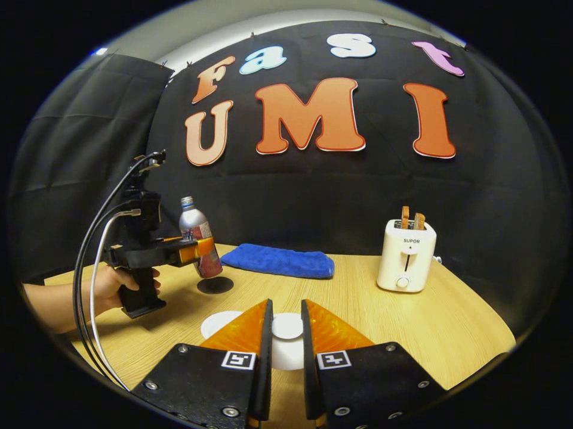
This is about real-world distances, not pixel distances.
The point at column 167, row 313 and the point at column 434, row 128 sit about 100.3 centimeters from each other.
The point at column 322, row 283 and the point at column 232, row 283 sit about 26.1 centimeters from each other.
The point at column 276, row 304 and the point at column 162, row 193 sit about 108.0 centimeters from each other.
When the point at column 232, row 283 and the point at column 147, row 298 are compared by distance to the camera, the closer is the point at column 147, row 298.
For the point at column 276, row 304 versus the point at column 322, row 283, the deeper object is the point at column 322, row 283.
Looking at the point at column 167, row 313 and the point at column 434, row 128, what sits nearer the lens is the point at column 167, row 313.
Along the camera's viewing axis, the point at column 162, row 193 is 104.2 centimeters out.
